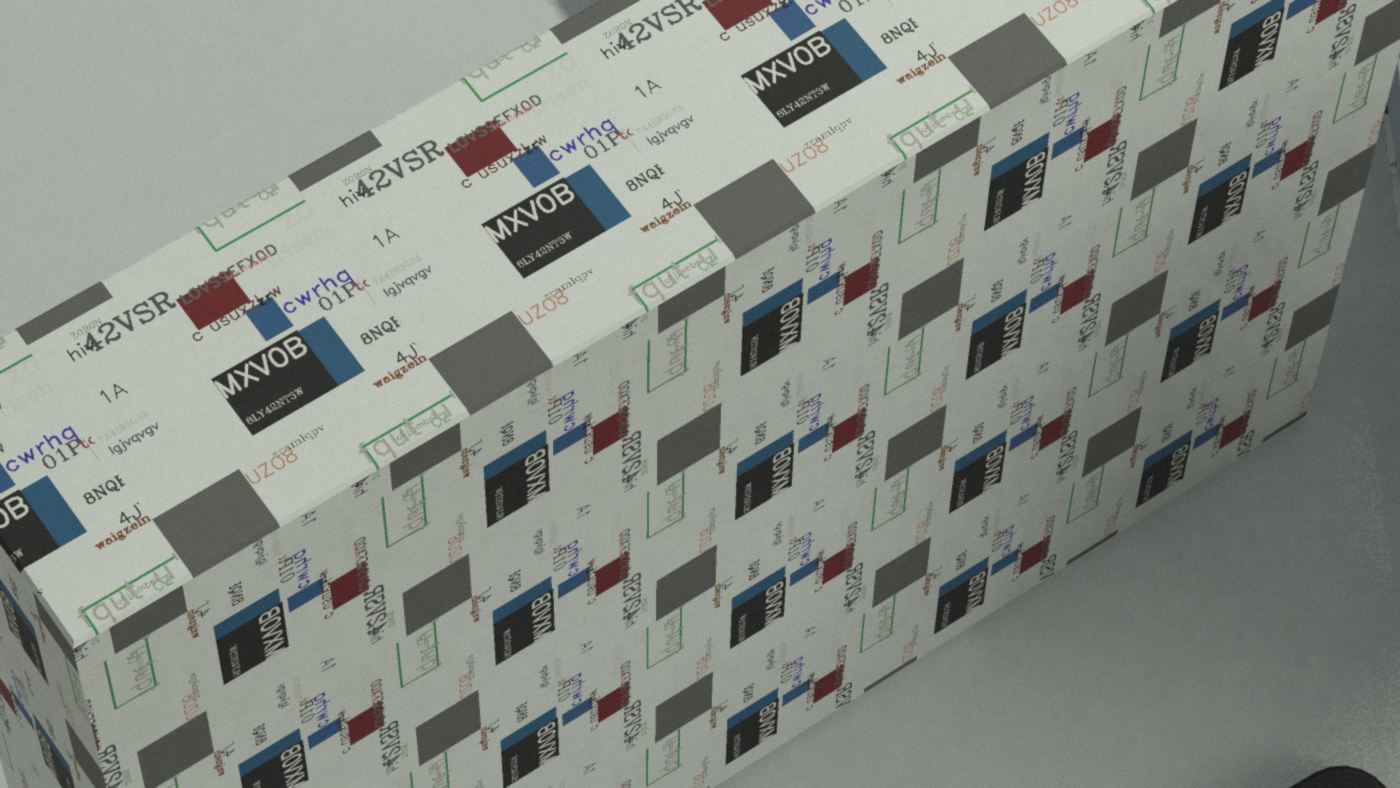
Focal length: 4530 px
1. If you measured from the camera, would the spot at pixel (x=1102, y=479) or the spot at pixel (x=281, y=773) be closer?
spot at pixel (x=281, y=773)
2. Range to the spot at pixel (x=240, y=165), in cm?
102.1
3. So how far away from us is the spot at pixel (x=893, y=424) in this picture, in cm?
85.8
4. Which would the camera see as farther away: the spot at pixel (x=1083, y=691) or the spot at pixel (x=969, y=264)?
spot at pixel (x=1083, y=691)
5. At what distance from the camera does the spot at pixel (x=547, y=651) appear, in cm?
84.0
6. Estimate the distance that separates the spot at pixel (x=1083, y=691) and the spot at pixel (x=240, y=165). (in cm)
22.6
